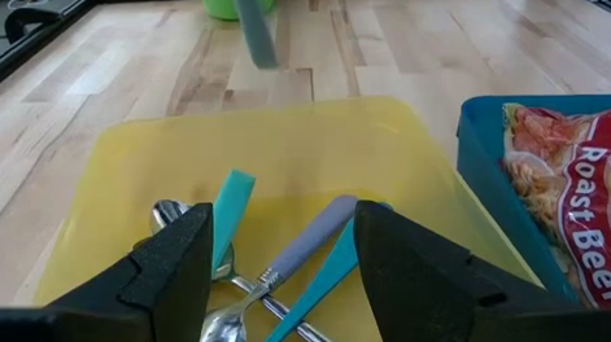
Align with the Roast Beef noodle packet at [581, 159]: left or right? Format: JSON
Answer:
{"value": "right"}
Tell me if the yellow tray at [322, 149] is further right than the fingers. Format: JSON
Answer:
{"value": true}
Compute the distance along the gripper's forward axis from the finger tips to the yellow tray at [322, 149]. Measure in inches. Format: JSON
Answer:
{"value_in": 6.0}
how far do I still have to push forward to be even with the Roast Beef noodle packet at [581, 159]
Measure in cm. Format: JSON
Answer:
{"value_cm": 6.8}
